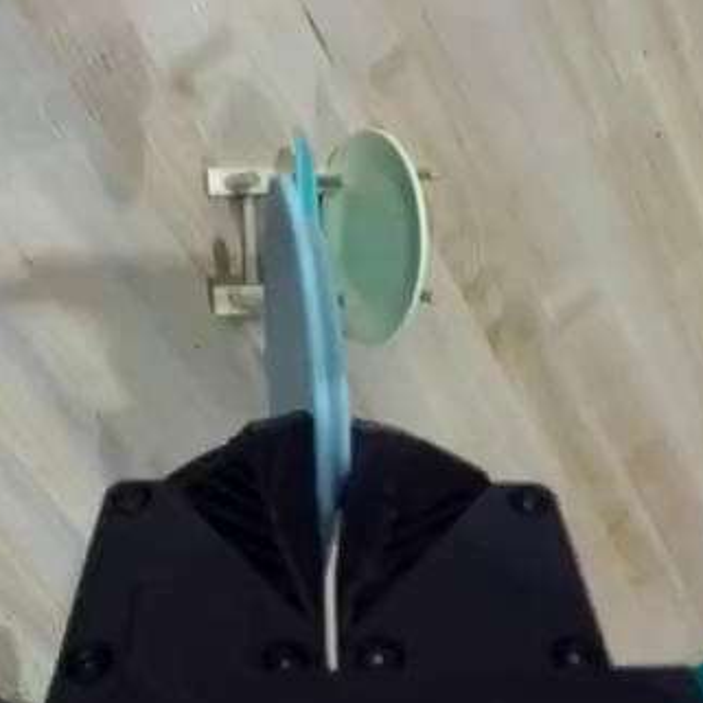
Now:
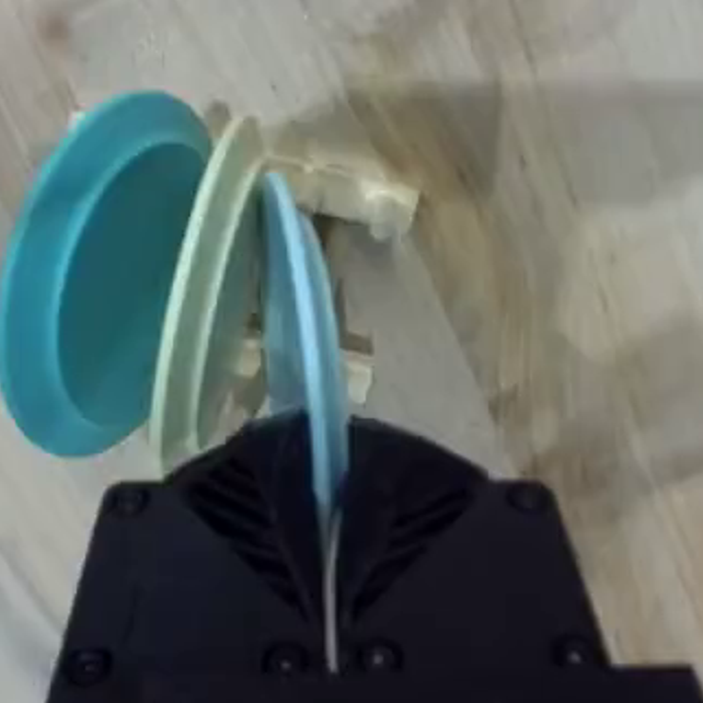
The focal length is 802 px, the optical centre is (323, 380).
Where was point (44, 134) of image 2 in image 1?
[178, 154]
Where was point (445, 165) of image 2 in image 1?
[419, 148]
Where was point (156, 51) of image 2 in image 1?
[247, 95]
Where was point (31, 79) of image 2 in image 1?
[169, 119]
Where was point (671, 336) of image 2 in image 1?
[551, 234]
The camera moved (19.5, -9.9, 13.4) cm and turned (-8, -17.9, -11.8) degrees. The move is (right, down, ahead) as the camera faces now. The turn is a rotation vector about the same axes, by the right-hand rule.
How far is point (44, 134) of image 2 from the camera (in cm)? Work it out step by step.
Same point in image 1: (178, 154)
Lens distortion: small
With the camera's turn undone = (178, 154) rotated by (8, 17.9, 11.8) degrees = (493, 27)
Shift in x = 493 − 44 = 449 px
Pixels from centre = 493 − 323 = 170 px
Depth = (focal length × move right − pixels from centre × move ahead) ÷ shift = (802 × 19.5 − 170 × 13.4) ÷ 449 = (15639 − 2278) ÷ 449 = 13361 ÷ 449 = 29.8 cm
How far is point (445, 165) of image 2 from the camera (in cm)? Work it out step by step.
Same point in image 1: (419, 148)
Lens distortion: small
With the camera's turn undone = (419, 148) rotated by (8, 17.9, 11.8) degrees = (773, 46)
Shift in x = 773 − 445 = 328 px
Pixels from centre = 773 − 323 = 450 px
Depth = (focal length × move right − pixels from centre × move ahead) ÷ shift = (802 × 19.5 − 450 × 13.4) ÷ 328 = (15639 − 6030) ÷ 328 = 9609 ÷ 328 = 29.3 cm
